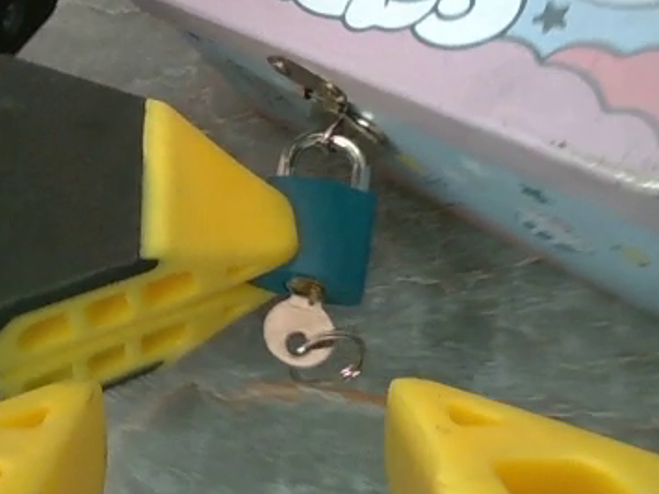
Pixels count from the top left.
the small teal-blue padlock horizontal offset from tool tip (centimeters; positive means left) ... -1.8
the small teal-blue padlock camera depth (centimeters) ... 15.2
